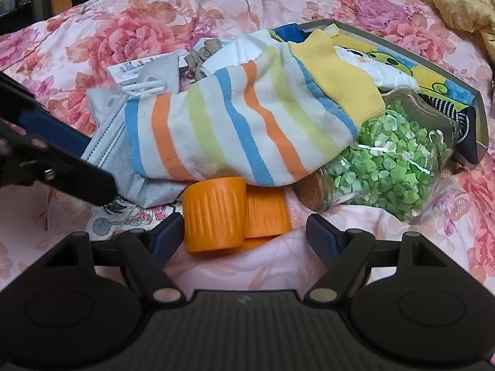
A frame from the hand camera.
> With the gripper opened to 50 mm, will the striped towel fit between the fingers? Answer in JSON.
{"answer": false}
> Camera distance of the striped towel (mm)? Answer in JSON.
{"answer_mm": 184}
